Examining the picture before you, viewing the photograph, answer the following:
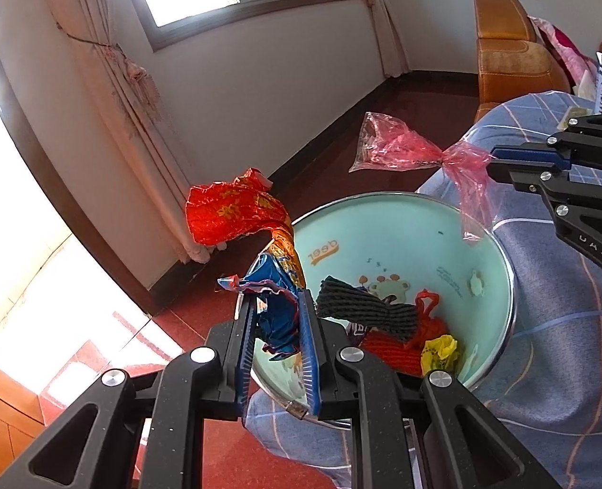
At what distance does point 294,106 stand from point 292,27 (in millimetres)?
456

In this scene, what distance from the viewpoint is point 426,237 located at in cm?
28.8

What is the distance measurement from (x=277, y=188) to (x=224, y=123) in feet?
1.519

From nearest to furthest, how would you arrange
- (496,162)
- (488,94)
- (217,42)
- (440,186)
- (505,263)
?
(496,162)
(505,263)
(440,186)
(488,94)
(217,42)

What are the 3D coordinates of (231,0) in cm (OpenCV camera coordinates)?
(-29.6, -113.5, 98.6)

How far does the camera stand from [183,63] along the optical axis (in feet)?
2.882

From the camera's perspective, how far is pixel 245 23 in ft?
3.351

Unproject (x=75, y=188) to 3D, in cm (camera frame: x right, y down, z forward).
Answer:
(-70.4, -16.7, 70.8)

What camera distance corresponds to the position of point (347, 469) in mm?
290

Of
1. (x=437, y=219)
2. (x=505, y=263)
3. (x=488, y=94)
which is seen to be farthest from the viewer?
(x=488, y=94)

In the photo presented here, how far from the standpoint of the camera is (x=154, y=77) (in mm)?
810

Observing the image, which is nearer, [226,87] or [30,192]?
[226,87]

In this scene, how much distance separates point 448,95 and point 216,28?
187.9 cm

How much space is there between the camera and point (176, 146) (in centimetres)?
86.1

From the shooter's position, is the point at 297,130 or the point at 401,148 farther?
the point at 297,130

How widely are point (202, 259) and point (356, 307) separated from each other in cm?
83.7

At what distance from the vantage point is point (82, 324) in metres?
1.176

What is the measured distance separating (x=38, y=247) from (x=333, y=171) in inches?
95.59

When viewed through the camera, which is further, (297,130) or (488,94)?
(297,130)

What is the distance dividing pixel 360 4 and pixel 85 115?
6.882ft

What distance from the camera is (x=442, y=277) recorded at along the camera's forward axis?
300 millimetres

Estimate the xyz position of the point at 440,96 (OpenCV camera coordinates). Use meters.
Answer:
(1.151, -1.158, 1.939)

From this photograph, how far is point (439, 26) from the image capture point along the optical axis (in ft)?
5.696
